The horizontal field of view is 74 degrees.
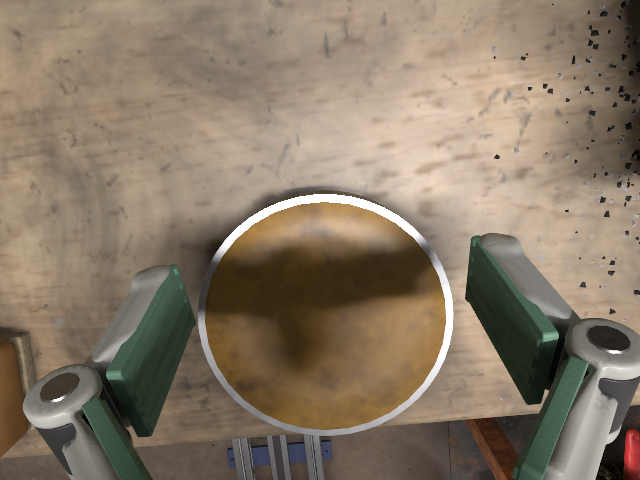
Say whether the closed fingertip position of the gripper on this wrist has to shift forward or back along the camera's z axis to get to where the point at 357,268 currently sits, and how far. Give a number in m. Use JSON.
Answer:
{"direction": "forward", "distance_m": 0.040}

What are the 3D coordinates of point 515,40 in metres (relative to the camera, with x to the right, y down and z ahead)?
(0.083, -0.085, 0.180)

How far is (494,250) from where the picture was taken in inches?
4.72

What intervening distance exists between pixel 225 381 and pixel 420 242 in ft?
0.344

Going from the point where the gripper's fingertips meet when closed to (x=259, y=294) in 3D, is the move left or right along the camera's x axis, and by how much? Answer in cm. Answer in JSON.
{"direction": "left", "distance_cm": 2.8}

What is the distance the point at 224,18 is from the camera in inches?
7.05

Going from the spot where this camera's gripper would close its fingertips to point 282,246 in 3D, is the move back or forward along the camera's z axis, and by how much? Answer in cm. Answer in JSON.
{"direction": "forward", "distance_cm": 3.8}

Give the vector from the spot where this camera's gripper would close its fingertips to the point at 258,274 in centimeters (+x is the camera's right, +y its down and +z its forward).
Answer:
(-2.8, 0.0, 4.1)

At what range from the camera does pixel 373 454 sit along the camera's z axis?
121.3 cm

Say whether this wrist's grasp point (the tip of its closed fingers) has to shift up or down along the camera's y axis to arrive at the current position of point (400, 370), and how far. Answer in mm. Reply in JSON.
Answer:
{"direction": "down", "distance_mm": 43}

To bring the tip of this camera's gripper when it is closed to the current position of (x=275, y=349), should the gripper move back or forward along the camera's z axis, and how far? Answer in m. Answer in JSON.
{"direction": "forward", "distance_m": 0.048}

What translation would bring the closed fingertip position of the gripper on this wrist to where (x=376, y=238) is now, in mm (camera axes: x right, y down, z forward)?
(21, -15, 36)

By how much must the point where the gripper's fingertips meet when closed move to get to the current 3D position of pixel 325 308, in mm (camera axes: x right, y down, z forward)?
(0, 15, 44)

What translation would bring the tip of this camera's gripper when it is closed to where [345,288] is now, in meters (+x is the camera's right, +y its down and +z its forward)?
(0.009, 0.006, 0.042)

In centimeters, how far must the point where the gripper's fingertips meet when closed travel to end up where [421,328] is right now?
6.5

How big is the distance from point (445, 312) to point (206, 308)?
0.336 feet

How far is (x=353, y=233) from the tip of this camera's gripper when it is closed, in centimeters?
4.2

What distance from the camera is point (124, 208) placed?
0.195m

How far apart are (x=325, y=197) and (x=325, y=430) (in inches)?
4.17

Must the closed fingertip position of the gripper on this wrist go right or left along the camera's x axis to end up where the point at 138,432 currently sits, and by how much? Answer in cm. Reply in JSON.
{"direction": "left", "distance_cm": 4.8}
